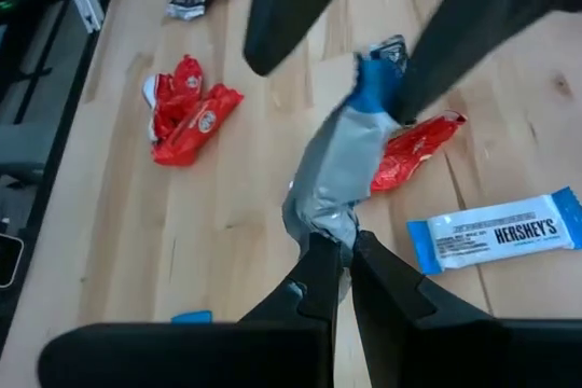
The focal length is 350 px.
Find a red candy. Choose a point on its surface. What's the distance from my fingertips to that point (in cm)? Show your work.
Where the fingertips would meet: pixel (352, 252), depth ≈ 10.9 cm
Red candy: pixel (411, 147), depth ≈ 22.6 cm
Ahead = object depth - fingertip depth = 22.6 - 10.9 = 11.7 cm
Right of the fingertips ≈ 4.9 cm
Down from the fingertips ≈ -4.8 cm
Distance = √(ahead² + right² + down²) = √(11.7² + 4.9² + (-4.8)²) = 13.6 cm
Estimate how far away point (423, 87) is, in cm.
8.2
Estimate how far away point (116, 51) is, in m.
0.42
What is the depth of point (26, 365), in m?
0.26
